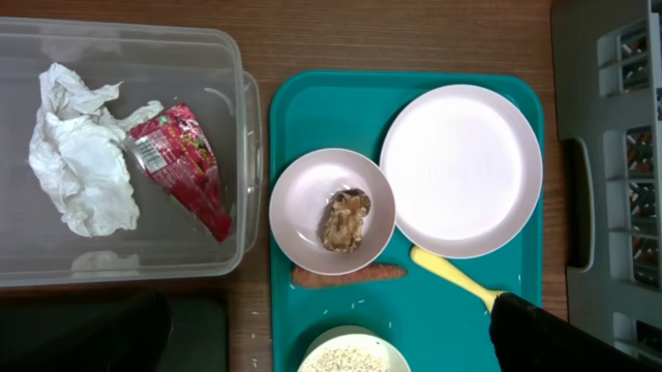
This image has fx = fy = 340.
- Give an estimate of the distance between the white paper at pixel (x=77, y=150) and the surface at (x=141, y=28).
Options: 7.7 centimetres | 13.0 centimetres
- 13.0 centimetres
- Could you estimate how far the white paper at pixel (x=77, y=150) is from the camera?
Options: 65.2 centimetres | 43.9 centimetres | 29.5 centimetres | 96.9 centimetres
- 29.5 centimetres
- Which is nearest the camera out of the surface at (x=313, y=228) and the surface at (x=141, y=28)?
Options: the surface at (x=313, y=228) | the surface at (x=141, y=28)
- the surface at (x=141, y=28)
- Let me know the depth of the surface at (x=256, y=75).
Options: 58.6 centimetres | 97.1 centimetres | 21.3 centimetres | 35.3 centimetres
- 35.3 centimetres
- How far is the surface at (x=156, y=52) from me, looking through this camera?
Options: 28.7 centimetres | 60.1 centimetres
- 28.7 centimetres
